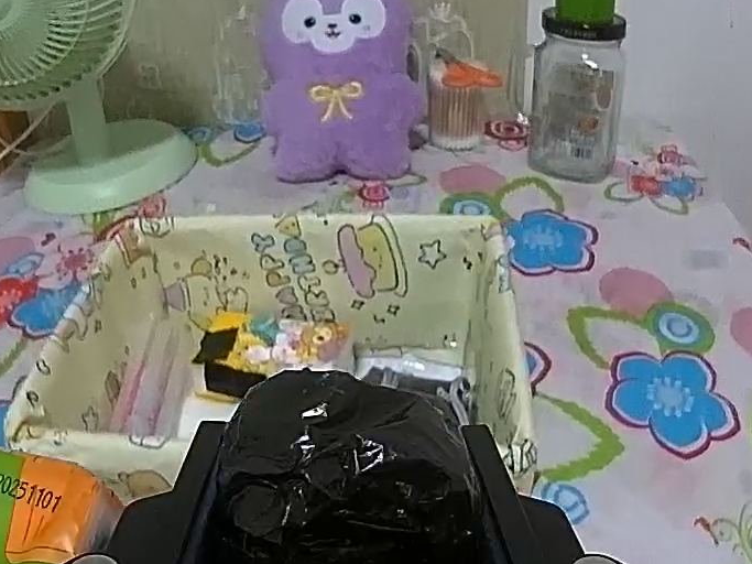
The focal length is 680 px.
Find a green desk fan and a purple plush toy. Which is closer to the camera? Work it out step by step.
Green desk fan: at (17, 13), depth ~ 42.9 cm
Purple plush toy: at (336, 67), depth ~ 55.3 cm
Comparison: 42.9 < 55.3
Closer: green desk fan
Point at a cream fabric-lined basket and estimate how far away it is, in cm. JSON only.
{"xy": [85, 333], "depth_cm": 29.4}
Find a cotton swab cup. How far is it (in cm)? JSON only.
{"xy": [458, 100], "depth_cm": 59.5}
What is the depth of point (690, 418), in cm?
33.6
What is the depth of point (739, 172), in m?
0.689
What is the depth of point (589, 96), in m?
0.519
